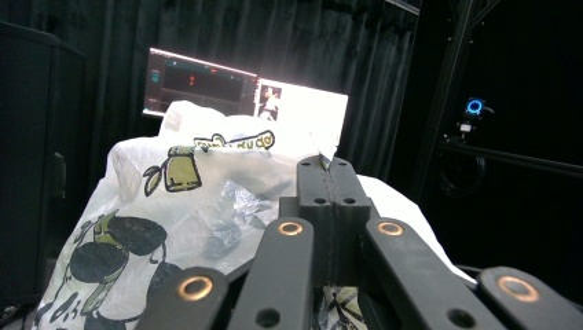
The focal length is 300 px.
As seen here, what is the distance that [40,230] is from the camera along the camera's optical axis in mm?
1188

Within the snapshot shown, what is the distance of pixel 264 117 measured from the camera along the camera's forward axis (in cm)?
188.3

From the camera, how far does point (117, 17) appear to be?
1.679 m

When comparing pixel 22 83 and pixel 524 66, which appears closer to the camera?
pixel 22 83

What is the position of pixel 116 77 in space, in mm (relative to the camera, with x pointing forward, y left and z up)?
(1740, 1034, 519)

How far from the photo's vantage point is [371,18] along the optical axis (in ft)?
7.624

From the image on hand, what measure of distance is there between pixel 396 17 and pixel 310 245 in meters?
2.784

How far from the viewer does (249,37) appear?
1.977 meters

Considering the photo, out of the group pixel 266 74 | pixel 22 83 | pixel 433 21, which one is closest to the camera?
pixel 22 83

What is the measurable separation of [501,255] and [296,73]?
1.622 metres

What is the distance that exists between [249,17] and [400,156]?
51.92 inches

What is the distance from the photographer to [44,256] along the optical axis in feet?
4.037

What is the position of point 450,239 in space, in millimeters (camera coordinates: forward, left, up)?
(1468, -781, -365)

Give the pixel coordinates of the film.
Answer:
[327, 146]

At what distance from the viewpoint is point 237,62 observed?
197.6cm

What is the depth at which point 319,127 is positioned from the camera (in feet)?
6.338

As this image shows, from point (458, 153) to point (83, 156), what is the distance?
203.8cm

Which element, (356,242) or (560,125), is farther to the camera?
(560,125)
